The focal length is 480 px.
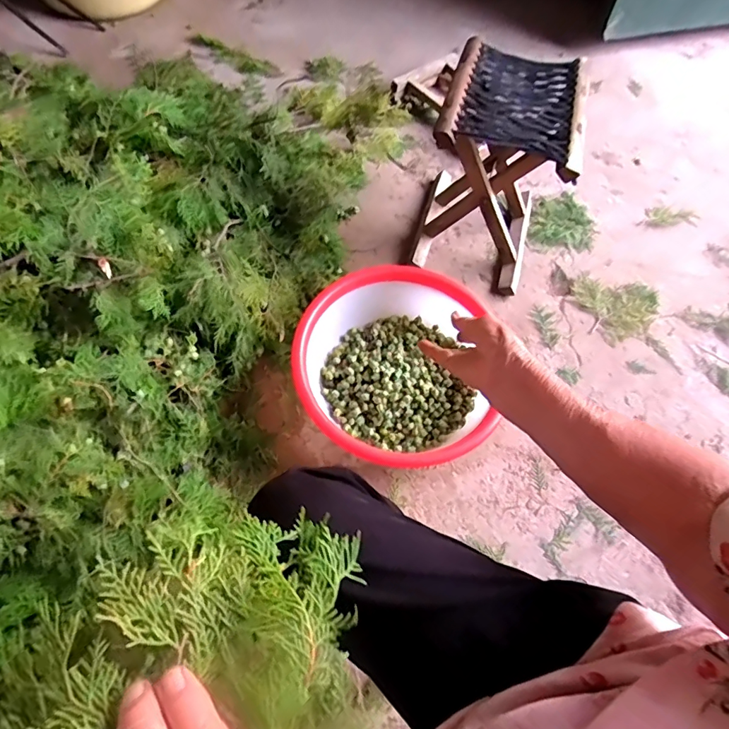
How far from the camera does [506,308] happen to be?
1026 mm

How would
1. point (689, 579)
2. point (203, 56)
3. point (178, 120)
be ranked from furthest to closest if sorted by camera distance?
point (203, 56) > point (178, 120) > point (689, 579)

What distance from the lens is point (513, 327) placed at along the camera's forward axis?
101.2 cm

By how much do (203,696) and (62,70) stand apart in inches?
59.23

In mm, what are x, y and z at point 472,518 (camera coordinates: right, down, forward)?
(183, 260, 806)

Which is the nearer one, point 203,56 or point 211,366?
point 211,366

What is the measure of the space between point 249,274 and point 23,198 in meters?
0.36

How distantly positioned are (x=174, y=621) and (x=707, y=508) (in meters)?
0.34

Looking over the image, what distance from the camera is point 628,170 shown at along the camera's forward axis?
1207 millimetres

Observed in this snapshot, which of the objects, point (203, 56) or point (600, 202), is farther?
point (203, 56)

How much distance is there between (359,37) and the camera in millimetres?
1471

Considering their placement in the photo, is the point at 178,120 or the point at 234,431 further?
the point at 178,120

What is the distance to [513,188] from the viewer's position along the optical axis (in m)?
1.05

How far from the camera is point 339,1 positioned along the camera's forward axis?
5.067ft

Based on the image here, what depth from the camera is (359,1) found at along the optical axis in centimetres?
156.2

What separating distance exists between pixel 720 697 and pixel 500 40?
71.27 inches

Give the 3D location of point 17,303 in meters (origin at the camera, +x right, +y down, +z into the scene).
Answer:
(-0.457, -0.080, 0.628)

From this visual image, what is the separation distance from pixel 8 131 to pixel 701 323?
127.1 cm

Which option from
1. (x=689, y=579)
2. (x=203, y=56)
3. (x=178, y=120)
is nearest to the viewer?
(x=689, y=579)

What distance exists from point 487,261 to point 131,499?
847 mm

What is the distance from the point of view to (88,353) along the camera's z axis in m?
0.72

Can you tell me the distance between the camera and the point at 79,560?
656 mm

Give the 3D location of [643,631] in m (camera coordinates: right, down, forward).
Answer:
(0.205, 0.196, 0.351)
